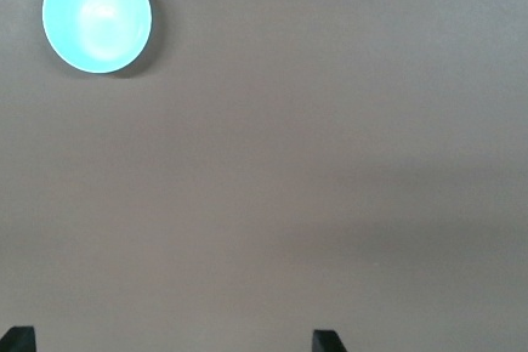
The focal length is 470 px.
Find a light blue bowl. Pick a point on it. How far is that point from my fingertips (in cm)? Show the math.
Where the fingertips would meet: pixel (178, 340), depth: about 16.4 cm
Light blue bowl: pixel (97, 12), depth: about 54.2 cm
Ahead = object depth - fingertip depth = 54.2 - 16.4 = 37.8 cm
Right of the fingertips: about -11.9 cm
Down from the fingertips: about -24.1 cm
Distance = sqrt(ahead^2 + right^2 + down^2) = sqrt(37.8^2 + (-11.9)^2 + (-24.1)^2) = 46.4 cm
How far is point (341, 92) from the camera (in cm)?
56.8
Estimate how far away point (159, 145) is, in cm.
58.7
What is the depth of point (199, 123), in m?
0.580
